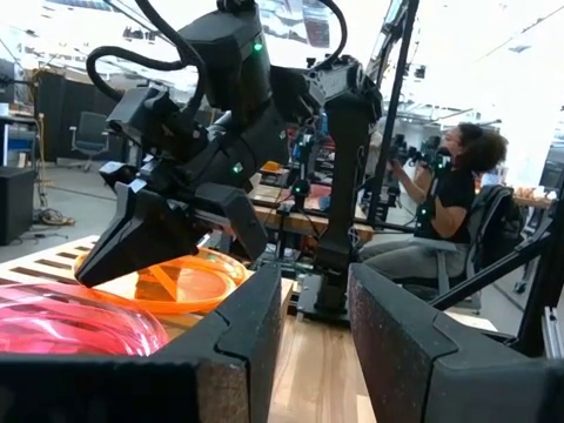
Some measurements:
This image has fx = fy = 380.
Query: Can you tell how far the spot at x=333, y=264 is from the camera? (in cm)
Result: 69.6 centimeters.
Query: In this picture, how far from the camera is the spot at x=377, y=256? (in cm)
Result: 210.5 centimeters.
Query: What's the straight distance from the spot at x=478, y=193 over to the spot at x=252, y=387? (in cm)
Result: 224.6 centimeters.
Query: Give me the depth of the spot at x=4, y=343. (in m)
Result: 0.235 meters.
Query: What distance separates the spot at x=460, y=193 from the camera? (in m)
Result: 1.964 meters.
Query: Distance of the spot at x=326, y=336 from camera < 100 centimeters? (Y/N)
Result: Y.
